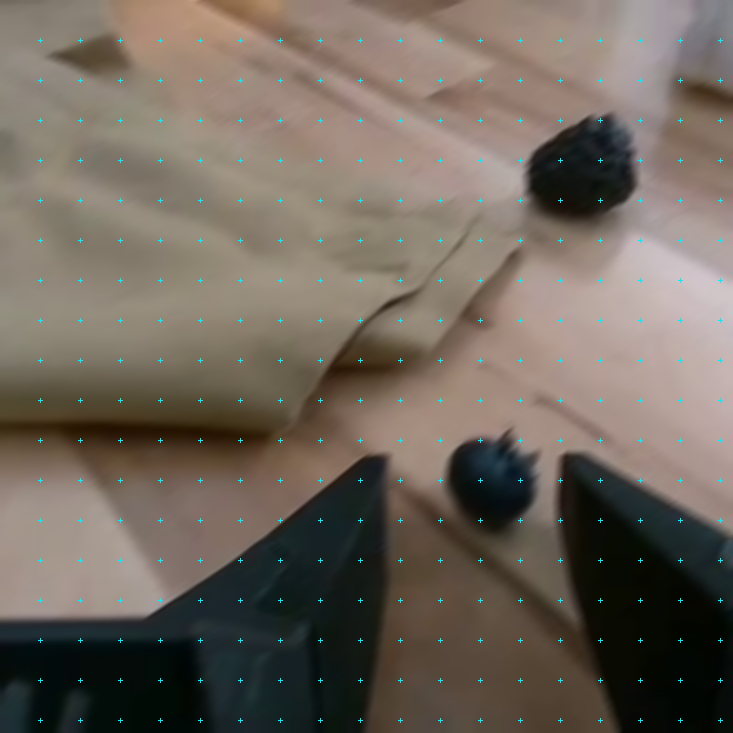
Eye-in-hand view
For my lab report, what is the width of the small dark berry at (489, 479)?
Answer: 0.016 metres
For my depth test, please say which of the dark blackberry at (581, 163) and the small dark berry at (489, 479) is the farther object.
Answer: The dark blackberry.
